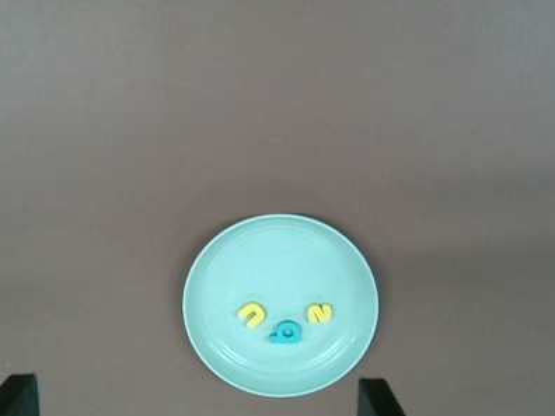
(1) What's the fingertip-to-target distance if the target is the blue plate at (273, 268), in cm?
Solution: 40.5 centimetres.
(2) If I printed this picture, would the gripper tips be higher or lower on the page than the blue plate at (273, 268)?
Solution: Lower.
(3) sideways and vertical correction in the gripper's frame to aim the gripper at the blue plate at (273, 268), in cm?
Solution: Right by 5.1 centimetres, down by 6.5 centimetres.
